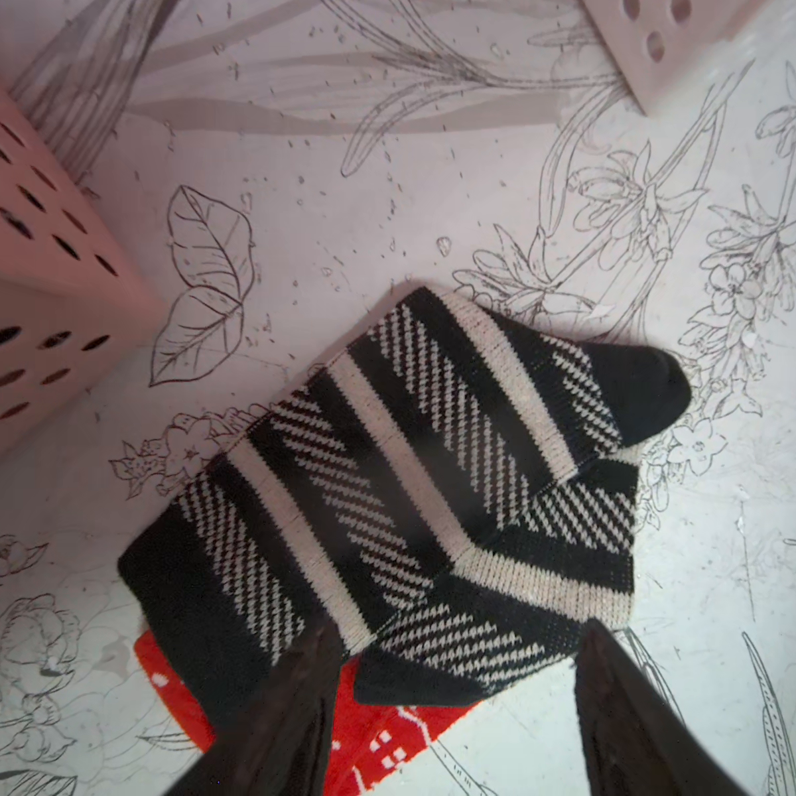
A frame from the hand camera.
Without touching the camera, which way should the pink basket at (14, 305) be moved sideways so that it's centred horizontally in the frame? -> right
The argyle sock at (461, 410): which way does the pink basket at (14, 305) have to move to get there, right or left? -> right
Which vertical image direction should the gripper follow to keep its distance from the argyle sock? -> down
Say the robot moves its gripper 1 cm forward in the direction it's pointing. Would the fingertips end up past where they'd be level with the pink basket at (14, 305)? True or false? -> false
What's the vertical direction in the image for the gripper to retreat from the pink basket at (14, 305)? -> down
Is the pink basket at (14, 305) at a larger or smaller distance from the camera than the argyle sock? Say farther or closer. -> closer
